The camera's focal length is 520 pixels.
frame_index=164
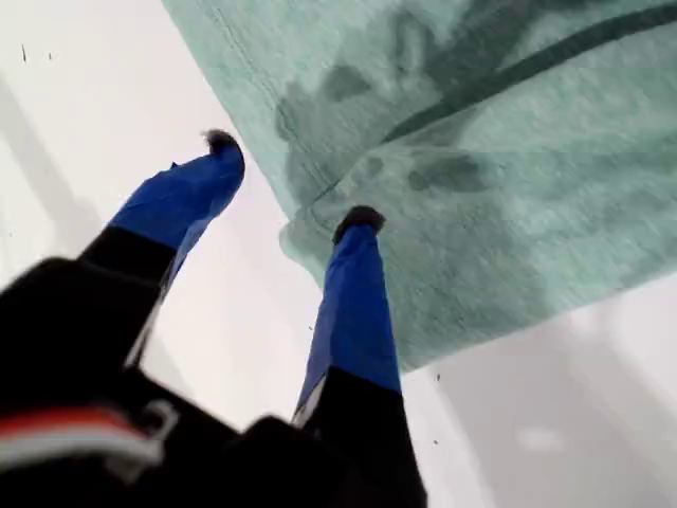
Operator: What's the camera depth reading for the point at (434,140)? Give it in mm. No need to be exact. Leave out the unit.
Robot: 153
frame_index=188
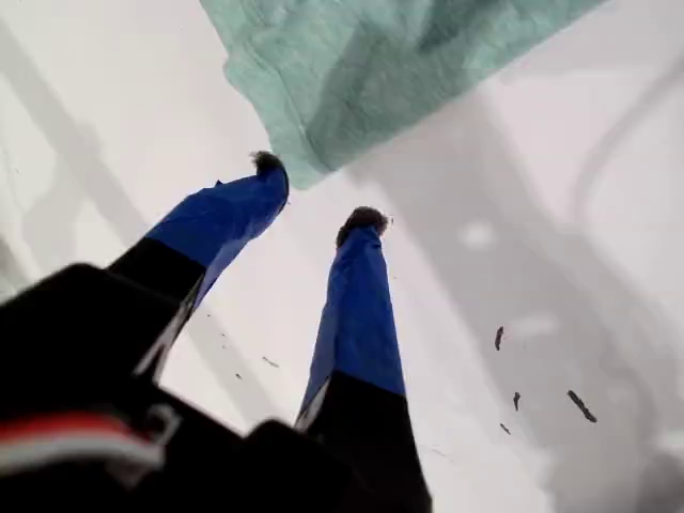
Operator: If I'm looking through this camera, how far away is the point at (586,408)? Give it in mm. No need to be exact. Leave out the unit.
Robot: 207
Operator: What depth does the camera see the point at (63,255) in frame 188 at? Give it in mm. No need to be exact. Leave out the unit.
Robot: 361
